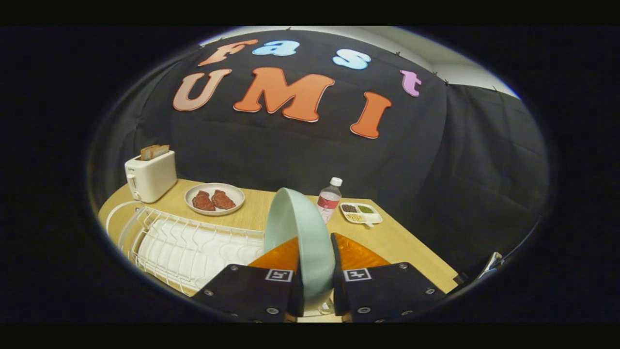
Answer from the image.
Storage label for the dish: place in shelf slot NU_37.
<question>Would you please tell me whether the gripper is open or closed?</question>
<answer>The gripper is closed around a pale green dish held between its fingers.</answer>
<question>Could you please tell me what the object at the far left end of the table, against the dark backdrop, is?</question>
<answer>It is a white toaster with bread sticking out of the top.</answer>
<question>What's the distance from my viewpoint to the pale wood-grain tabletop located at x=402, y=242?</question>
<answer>The pale wood-grain tabletop located at x=402, y=242 sits about 45.6 centimeters away.</answer>
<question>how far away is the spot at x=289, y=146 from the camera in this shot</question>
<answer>It's 61.8 centimeters away.</answer>
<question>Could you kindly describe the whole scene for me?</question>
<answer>A gripper with orange fingers holds a pale green dish over a wooden table, next to a white wire dish rack. A toaster with bread, a plate of reddish-brown food, a bottle and a small sectioned tray are also on the table. Behind it hangs a dark curtain with colourful letters reading "Fast UMI".</answer>
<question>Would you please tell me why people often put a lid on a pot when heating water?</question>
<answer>A lid keeps heat and steam in, so the water comes to the boil faster.</answer>
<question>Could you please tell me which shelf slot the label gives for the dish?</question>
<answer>The label gives shelf slot NU_37.</answer>
